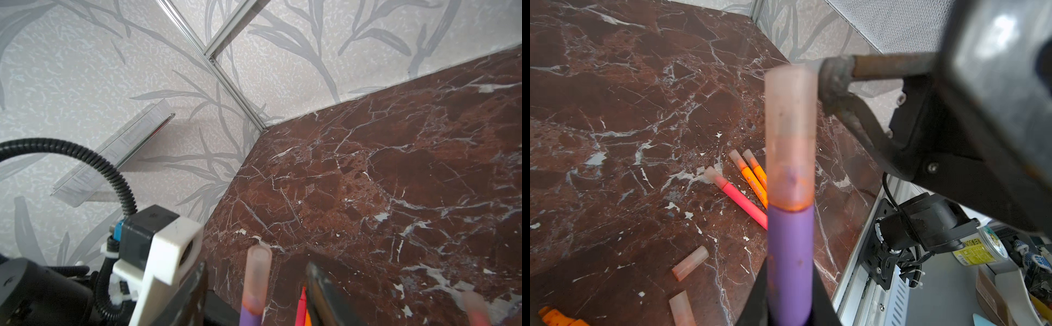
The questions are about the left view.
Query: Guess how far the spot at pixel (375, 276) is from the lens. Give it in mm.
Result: Its depth is about 265 millimeters.
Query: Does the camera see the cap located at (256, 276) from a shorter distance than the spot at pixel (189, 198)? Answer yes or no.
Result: yes
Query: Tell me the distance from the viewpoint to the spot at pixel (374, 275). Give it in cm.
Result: 26.7 centimeters, roughly.
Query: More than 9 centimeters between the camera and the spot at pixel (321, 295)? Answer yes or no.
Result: no
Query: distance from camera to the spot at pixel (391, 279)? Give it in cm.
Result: Roughly 25.2 centimeters from the viewpoint.
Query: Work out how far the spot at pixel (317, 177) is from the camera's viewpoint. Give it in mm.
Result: Somewhere near 461 millimeters.
